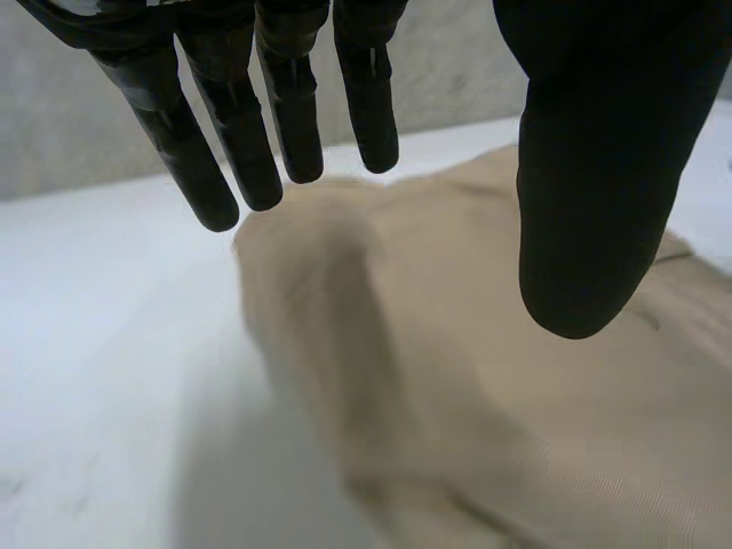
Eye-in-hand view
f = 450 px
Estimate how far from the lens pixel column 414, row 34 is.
Roughly 27.6 inches
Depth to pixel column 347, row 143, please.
Roughly 29.8 inches
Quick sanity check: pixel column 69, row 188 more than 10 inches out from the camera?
Yes
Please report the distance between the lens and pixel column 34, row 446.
Roughly 9.2 inches
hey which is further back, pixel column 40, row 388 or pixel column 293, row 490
Pixel column 40, row 388
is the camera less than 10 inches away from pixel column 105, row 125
No
